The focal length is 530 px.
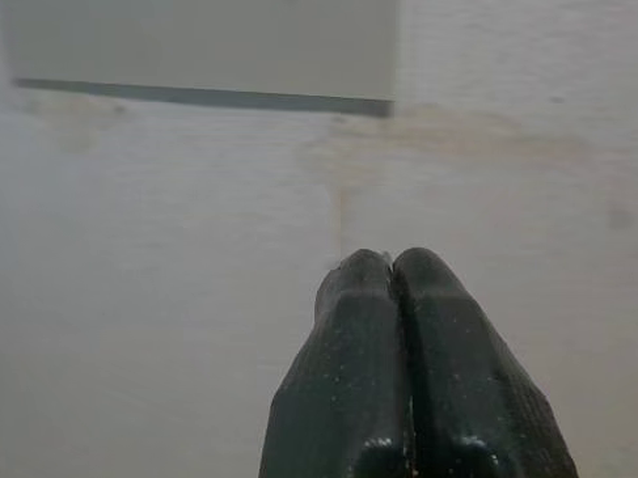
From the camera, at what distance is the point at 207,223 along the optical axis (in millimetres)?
433

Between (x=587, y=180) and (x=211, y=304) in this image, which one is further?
(x=211, y=304)

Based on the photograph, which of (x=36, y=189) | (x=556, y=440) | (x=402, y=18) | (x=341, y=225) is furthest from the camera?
(x=36, y=189)

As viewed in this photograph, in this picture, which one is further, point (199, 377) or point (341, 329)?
point (199, 377)

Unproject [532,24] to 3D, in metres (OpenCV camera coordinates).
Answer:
(0.127, -0.128, 0.314)

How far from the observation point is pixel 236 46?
365 millimetres

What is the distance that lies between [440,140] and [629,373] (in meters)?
0.225

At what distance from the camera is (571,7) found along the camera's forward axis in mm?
305

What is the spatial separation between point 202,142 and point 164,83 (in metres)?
0.049

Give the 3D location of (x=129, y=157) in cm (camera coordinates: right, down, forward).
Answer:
(-14.9, -6.4, 42.9)

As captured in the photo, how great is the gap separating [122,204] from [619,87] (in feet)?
1.224

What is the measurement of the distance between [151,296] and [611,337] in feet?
1.230

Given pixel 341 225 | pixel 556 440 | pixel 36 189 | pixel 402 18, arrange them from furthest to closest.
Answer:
pixel 36 189 > pixel 341 225 > pixel 402 18 > pixel 556 440

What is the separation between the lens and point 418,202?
0.376m

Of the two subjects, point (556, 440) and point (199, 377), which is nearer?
point (556, 440)

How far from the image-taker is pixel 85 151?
0.438 meters

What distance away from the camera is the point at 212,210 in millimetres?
426

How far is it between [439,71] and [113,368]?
0.411m

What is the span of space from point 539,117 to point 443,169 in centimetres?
6.8

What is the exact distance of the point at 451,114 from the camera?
13.63 inches

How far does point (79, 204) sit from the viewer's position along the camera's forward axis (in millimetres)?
462

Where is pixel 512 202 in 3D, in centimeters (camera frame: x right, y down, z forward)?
(13.2, -2.5, 35.9)

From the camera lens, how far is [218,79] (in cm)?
37.9
